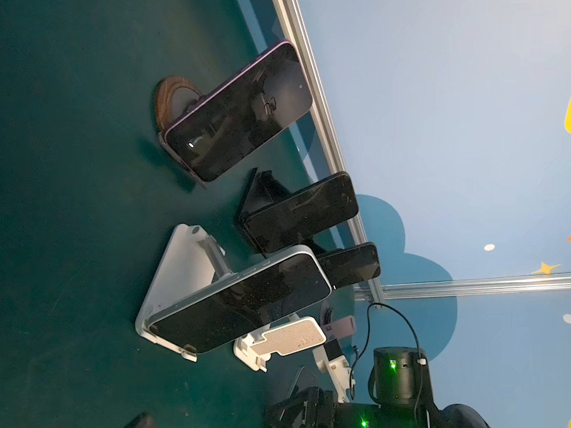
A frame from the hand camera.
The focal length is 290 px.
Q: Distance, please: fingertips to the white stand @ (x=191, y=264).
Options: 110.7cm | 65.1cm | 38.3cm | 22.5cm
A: 22.5cm
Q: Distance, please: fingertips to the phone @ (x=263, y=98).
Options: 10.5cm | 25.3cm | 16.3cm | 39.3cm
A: 25.3cm
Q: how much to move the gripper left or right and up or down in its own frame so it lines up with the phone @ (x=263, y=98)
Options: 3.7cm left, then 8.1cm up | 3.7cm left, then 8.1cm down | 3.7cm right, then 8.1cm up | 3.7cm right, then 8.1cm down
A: 3.7cm left, then 8.1cm up
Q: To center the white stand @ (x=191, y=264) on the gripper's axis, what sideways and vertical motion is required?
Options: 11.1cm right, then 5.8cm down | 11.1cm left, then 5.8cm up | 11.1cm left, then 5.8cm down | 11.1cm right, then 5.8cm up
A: 11.1cm left, then 5.8cm down
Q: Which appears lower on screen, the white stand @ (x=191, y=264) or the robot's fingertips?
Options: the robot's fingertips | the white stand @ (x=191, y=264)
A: the robot's fingertips
